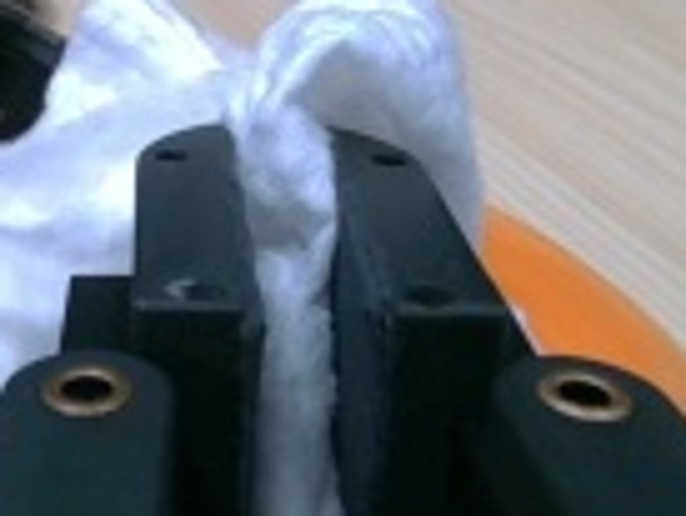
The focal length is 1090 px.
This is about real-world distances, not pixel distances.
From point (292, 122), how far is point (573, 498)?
0.138ft

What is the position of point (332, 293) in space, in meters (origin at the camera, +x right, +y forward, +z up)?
(-0.001, 0.089, -0.003)

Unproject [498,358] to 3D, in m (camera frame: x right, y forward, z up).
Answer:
(0.010, 0.076, -0.006)

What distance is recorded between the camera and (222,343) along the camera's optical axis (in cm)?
7.1

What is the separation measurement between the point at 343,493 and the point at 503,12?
0.36 meters

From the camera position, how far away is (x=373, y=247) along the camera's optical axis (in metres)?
0.08

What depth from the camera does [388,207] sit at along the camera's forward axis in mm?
86

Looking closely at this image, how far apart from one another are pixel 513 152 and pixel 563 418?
0.976 ft

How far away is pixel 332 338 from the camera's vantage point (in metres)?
0.09

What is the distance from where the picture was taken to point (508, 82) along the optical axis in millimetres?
389

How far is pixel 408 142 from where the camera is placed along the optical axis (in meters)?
0.10

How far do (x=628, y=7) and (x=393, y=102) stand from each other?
1.206 feet

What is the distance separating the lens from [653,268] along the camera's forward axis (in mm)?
328

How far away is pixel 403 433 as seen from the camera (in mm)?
76

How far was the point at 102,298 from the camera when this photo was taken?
8.2 cm

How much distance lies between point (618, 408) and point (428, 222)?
0.02 metres

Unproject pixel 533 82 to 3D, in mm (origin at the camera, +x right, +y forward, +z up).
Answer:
(65, 391, 62)
